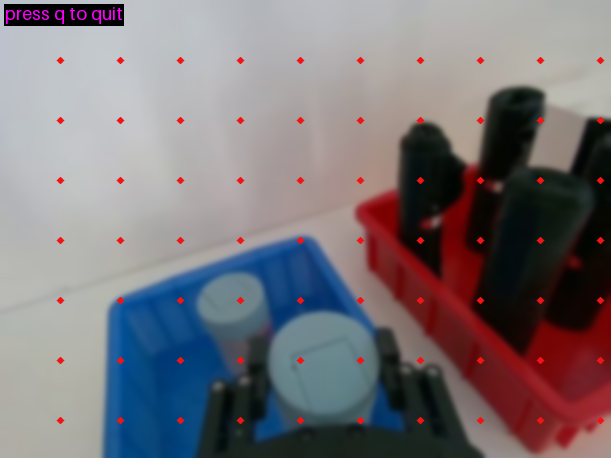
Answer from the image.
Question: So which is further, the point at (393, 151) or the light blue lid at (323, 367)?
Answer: The point at (393, 151).

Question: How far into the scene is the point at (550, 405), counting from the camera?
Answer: About 200 mm.

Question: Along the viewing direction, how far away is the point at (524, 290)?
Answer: About 228 mm.

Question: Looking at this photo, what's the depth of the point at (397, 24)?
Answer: About 390 mm.

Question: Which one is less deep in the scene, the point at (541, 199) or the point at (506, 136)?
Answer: The point at (541, 199).

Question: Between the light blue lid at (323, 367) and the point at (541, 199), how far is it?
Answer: About 142 mm.

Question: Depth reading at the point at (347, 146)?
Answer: About 445 mm.

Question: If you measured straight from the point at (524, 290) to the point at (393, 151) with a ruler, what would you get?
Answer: About 281 mm.

